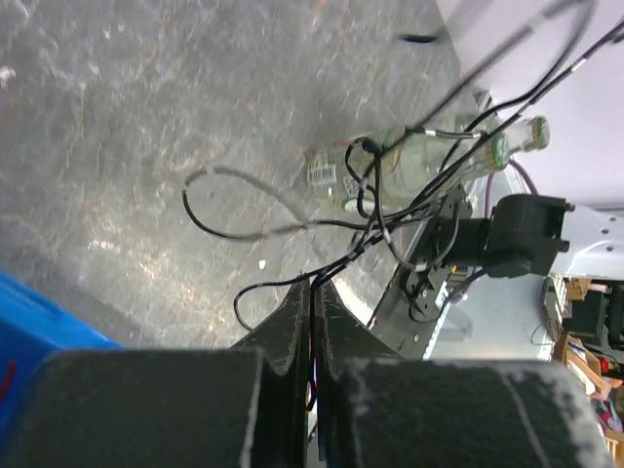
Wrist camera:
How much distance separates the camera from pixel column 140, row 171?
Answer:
Pixel column 140, row 171 sits about 25.5 cm away.
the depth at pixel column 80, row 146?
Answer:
23.1 cm from the camera.
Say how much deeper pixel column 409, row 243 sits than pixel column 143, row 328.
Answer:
21.9 cm.
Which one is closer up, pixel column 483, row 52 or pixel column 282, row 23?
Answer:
Pixel column 282, row 23 sits closer.
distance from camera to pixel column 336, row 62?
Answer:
Maybe 39.0 cm.
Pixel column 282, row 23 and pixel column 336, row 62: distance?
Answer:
Just about 7.2 cm.
